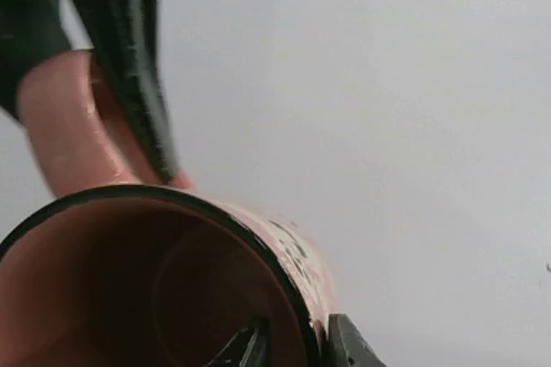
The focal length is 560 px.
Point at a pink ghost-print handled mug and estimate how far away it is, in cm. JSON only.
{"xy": [121, 287], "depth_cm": 18.2}
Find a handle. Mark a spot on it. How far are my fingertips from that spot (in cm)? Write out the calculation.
Where the fingertips would meet: at (297, 326), depth ~ 14.9 cm
Handle: at (86, 148), depth ~ 15.0 cm
Ahead = object depth - fingertip depth = 15.0 - 14.9 = 0.1 cm
Right of the fingertips ~ -5.6 cm
Down from the fingertips ~ -4.7 cm
Total distance = sqrt(ahead**2 + right**2 + down**2) = sqrt(0.1**2 + (-5.6)**2 + (-4.7)**2) = 7.3 cm
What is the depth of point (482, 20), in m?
0.677
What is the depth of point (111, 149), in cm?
15.2
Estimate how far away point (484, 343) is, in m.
0.679
